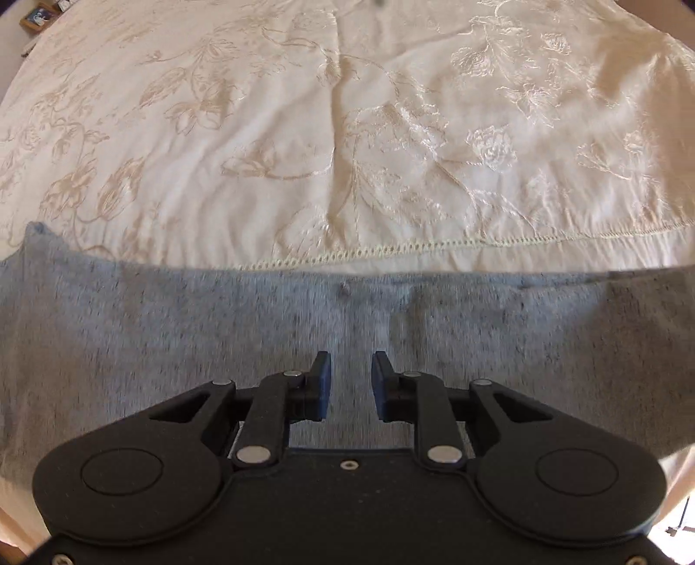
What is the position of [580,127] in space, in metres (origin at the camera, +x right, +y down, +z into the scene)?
(0.249, -0.175, 0.259)

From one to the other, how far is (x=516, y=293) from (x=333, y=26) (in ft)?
1.130

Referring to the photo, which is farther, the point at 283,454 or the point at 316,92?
the point at 316,92

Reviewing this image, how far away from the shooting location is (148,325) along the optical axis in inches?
7.63

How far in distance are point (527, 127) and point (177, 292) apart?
33.5 centimetres

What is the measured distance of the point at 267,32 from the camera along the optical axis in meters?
0.286

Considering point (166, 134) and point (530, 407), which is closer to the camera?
point (530, 407)

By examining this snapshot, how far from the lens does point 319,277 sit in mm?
208

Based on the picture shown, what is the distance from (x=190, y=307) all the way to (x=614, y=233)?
14.29 inches

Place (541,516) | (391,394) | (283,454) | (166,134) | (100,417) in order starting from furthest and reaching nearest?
(166,134) > (100,417) > (391,394) > (283,454) > (541,516)

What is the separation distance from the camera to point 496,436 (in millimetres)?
67

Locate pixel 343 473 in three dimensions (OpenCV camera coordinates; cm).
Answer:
(-0.2, 3.7, 5.6)

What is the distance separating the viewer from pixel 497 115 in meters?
0.255

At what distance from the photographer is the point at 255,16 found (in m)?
0.299

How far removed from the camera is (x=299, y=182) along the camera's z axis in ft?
0.756

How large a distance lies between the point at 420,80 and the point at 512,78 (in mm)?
115

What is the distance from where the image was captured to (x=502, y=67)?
0.274 meters

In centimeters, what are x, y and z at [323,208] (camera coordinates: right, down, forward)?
(-2.2, -5.5, 22.3)

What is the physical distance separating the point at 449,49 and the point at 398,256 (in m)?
0.261

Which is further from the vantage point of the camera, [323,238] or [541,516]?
[323,238]

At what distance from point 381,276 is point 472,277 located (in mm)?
63

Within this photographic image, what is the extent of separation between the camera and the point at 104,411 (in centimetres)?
17.6

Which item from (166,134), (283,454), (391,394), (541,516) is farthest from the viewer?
(166,134)
